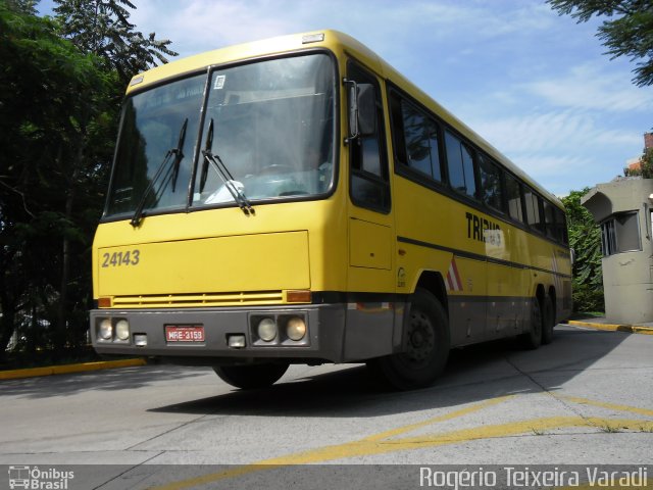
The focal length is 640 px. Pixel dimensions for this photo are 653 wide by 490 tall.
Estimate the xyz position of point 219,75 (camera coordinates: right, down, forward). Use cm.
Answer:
(-100, -159, 600)

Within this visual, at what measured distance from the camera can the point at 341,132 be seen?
17.9ft

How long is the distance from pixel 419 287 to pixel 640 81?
39.7ft

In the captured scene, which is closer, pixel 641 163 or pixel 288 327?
pixel 288 327

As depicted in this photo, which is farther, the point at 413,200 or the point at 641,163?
the point at 641,163

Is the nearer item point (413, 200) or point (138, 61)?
point (413, 200)

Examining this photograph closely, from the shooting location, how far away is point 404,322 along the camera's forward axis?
6.18 m

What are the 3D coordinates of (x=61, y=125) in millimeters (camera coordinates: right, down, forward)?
(-5510, -2495, 13344)

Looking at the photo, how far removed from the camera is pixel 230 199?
5535mm

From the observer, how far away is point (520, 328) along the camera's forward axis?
11.0 m

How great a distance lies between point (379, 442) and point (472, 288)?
164 inches

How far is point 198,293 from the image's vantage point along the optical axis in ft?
18.3

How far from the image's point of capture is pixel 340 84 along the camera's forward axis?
5.55 meters

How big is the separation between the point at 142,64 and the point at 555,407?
19.4 meters

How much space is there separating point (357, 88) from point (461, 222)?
3.20 meters

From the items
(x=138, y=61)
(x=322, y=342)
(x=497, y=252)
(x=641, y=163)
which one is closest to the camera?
(x=322, y=342)

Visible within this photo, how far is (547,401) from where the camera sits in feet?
19.3

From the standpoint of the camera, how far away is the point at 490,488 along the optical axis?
3471 millimetres

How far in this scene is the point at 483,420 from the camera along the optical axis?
5.14m

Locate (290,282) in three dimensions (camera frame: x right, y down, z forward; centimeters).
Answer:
(-29, 30, 520)

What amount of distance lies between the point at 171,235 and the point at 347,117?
1868 mm

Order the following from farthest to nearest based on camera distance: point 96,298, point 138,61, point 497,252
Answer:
point 138,61
point 497,252
point 96,298

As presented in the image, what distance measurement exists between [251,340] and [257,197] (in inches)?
47.2
